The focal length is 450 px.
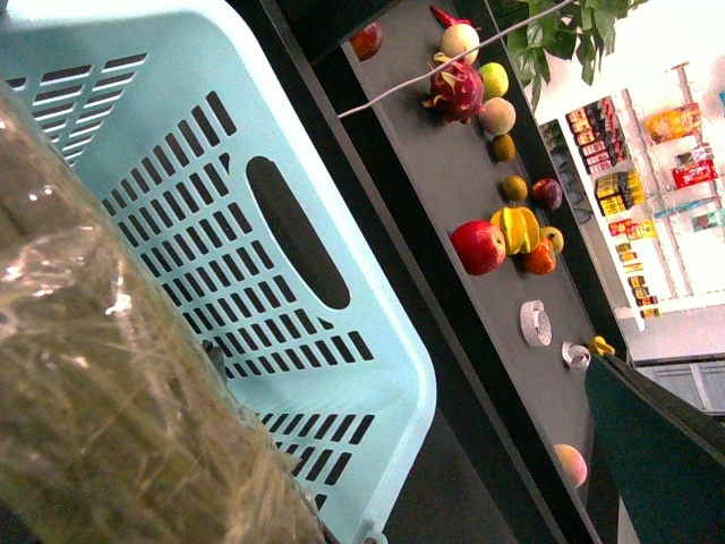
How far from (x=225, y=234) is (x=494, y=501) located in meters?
0.642

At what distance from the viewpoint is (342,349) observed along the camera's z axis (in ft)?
1.034

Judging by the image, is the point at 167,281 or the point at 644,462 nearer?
the point at 644,462

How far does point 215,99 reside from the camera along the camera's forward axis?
0.819 ft

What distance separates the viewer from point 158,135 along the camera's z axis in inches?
10.73

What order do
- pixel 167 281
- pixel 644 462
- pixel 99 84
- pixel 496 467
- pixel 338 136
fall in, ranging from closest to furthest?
pixel 644 462
pixel 99 84
pixel 167 281
pixel 338 136
pixel 496 467

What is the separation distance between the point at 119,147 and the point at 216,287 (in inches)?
4.33

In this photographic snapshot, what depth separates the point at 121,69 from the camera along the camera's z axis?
0.722 feet

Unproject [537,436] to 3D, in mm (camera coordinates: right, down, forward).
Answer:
(295, 267, 756)

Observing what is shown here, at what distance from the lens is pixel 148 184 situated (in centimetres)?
29.9

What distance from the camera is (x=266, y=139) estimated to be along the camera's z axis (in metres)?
0.253

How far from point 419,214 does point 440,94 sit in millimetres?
322

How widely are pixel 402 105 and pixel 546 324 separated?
0.586 metres

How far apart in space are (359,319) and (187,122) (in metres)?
0.158

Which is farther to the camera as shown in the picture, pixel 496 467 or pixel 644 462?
pixel 496 467

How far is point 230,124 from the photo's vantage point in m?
0.256

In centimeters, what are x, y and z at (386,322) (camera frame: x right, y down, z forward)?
(1.6, 2.8, 29.0)

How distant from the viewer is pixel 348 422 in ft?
0.991

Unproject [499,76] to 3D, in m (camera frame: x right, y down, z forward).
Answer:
(0.316, -0.465, 1.039)

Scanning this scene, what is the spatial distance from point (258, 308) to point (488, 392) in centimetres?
52.8

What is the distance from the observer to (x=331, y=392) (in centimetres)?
32.9

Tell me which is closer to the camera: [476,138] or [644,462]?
[644,462]

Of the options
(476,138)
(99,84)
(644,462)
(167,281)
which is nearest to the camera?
(644,462)
